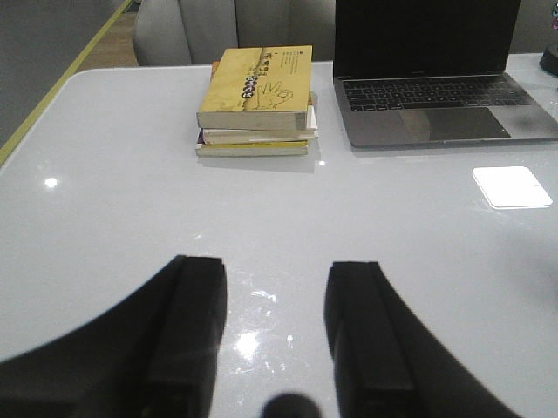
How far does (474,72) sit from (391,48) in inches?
6.18

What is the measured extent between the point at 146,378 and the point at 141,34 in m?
0.964

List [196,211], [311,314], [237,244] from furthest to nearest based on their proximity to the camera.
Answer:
1. [196,211]
2. [237,244]
3. [311,314]

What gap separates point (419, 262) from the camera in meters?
0.441

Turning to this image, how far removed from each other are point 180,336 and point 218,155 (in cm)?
51.6

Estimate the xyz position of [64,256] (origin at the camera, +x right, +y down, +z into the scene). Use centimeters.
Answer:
(-23.0, 7.1, 45.9)

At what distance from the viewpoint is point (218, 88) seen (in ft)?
2.008

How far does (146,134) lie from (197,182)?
14.8 centimetres

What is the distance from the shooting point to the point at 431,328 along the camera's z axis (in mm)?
385

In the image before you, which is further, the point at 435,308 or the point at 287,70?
the point at 287,70

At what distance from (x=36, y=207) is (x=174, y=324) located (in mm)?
510

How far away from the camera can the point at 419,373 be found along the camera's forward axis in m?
0.074

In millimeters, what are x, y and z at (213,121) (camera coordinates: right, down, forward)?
(-89, -91, 568)

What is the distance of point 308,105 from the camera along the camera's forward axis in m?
0.574

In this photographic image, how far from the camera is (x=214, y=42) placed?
3.414 ft

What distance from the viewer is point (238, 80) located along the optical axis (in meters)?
0.627

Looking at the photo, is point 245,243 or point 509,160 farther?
point 509,160

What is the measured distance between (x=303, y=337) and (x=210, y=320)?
30.9 centimetres

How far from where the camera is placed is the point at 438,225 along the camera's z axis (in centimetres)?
48.1

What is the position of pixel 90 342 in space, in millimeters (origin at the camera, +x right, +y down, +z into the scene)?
(-33, 26, 74)

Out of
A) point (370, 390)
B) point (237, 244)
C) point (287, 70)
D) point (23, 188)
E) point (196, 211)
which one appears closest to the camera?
point (370, 390)

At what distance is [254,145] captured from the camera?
584 millimetres

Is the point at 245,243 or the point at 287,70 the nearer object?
the point at 245,243
